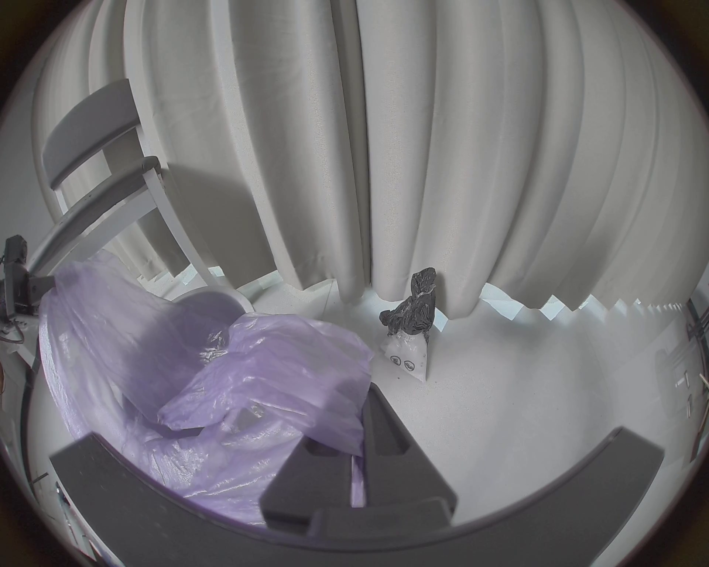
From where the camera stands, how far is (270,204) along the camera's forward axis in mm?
338

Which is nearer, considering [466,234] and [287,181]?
[466,234]

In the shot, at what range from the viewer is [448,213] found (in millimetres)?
290

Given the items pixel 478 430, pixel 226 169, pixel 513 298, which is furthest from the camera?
pixel 513 298

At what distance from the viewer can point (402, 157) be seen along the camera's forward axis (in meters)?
0.241

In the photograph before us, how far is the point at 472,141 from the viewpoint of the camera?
0.200 m

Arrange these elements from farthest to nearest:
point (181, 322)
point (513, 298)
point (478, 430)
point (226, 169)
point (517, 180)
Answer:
1. point (513, 298)
2. point (226, 169)
3. point (478, 430)
4. point (181, 322)
5. point (517, 180)

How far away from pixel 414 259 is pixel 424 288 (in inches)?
3.24

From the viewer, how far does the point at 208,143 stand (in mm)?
288

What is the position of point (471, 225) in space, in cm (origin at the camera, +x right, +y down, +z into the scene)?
(19.0, -9.5, 27.3)

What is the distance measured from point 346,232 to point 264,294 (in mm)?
366

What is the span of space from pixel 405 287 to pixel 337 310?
7.28 inches

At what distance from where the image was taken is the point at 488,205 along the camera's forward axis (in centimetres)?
23.2

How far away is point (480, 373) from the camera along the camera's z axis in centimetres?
34.1

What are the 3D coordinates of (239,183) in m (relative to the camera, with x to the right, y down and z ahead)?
(-0.275, -0.241, 0.379)

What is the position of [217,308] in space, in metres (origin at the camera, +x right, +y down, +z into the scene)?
(-0.202, 0.036, 0.243)

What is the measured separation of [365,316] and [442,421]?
29.0 centimetres

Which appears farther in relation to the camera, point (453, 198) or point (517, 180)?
point (453, 198)

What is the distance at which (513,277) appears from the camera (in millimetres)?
394

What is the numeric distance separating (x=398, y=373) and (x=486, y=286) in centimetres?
34.9

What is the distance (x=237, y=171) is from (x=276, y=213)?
6.58 inches

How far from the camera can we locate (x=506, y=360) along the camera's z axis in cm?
34.8

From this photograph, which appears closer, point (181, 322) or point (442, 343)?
point (181, 322)
